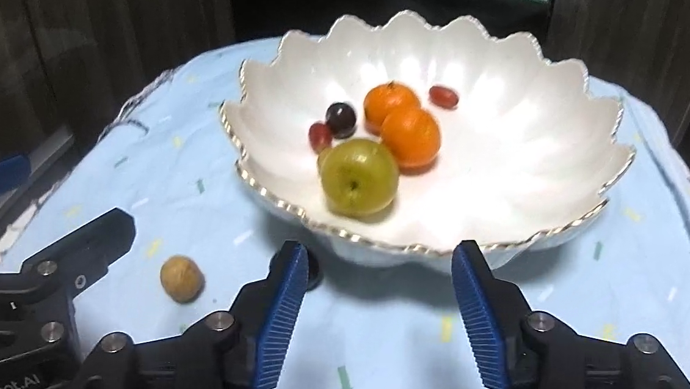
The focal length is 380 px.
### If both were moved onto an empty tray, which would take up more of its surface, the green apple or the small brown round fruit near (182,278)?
the green apple

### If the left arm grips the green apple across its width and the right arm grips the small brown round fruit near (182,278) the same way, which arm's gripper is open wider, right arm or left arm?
left arm

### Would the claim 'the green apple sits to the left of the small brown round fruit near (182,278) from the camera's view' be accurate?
no

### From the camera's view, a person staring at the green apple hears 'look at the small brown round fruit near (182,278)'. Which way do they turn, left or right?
left

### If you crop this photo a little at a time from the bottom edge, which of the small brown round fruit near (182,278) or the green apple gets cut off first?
the small brown round fruit

